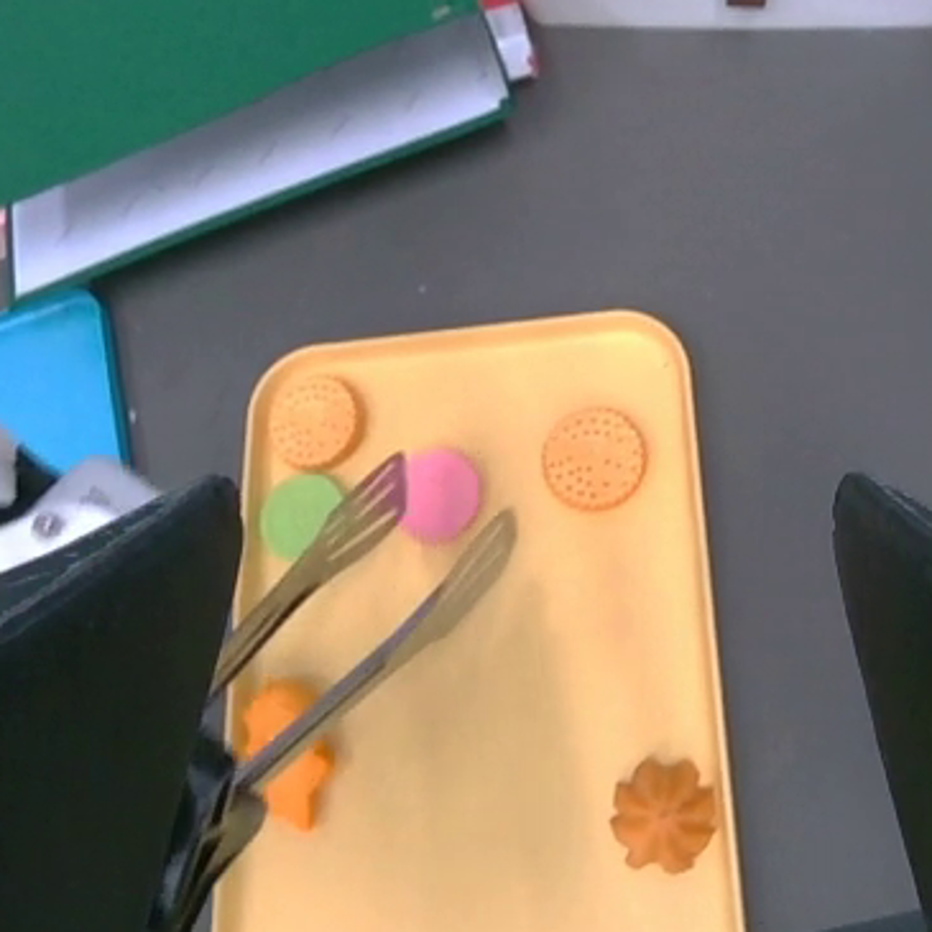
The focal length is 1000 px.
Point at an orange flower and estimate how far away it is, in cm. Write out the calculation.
Location: (665, 823)
Edges: (617, 812), (716, 819)
Span in pixels = √((716 - 617)² + (819 - 812)²) = 99 px
Actual span ≈ 4.0 cm
Depth = focal length × actual span / span in pixels = 1000 × 4.0 / 99 = 40.4 cm
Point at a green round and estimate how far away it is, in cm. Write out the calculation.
Location: (300, 504)
Edges: (269, 545), (321, 476)
Span in pixels = √((321 - 269)² + (545 - 476)²) = 86 px
Actual span ≈ 4.1 cm
Depth = focal length × actual span / span in pixels = 1000 × 4.1 / 86 = 47.7 cm
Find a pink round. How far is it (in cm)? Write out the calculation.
Location: (443, 481)
Edges: (436, 543), (447, 447)
Span in pixels = √((447 - 436)² + (543 - 447)²) = 97 px
Actual span ≈ 4.6 cm
Depth = focal length × actual span / span in pixels = 1000 × 4.6 / 97 = 47.4 cm
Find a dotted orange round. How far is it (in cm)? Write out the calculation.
Location: (596, 448)
Edges: (542, 458), (644, 458)
Span in pixels = 644 - 542 = 102 px
Actual span ≈ 4.8 cm
Depth = focal length × actual span / span in pixels = 1000 × 4.8 / 102 = 47.1 cm
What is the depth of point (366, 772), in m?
0.439
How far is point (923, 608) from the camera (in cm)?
11.5
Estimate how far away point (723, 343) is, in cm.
48.4
